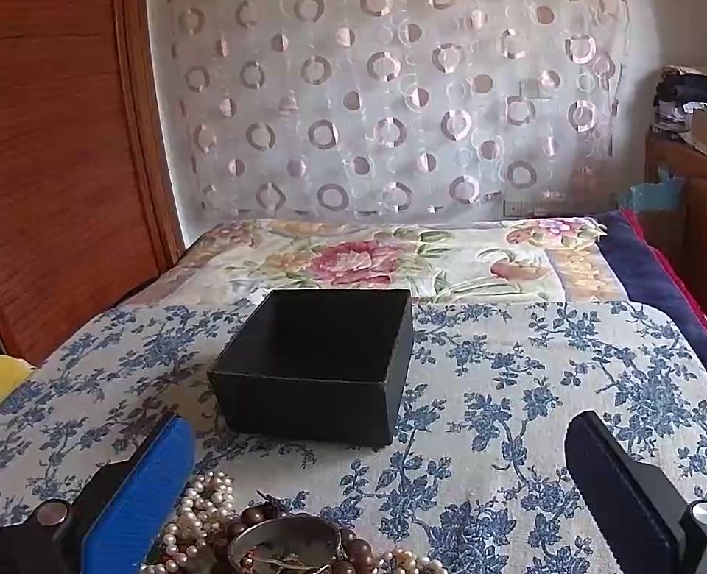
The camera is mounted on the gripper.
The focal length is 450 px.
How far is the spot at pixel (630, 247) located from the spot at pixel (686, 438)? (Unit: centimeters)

About 110.0 centimeters apart.

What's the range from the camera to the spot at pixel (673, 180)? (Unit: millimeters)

Estimated at 1510 millimeters.

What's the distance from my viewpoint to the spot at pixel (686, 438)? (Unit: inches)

It's 9.6 inches away.

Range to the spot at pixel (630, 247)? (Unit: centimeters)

115.4 centimeters from the camera.

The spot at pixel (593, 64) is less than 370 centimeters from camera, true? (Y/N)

Y

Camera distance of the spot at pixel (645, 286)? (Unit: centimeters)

96.9 centimeters or so.

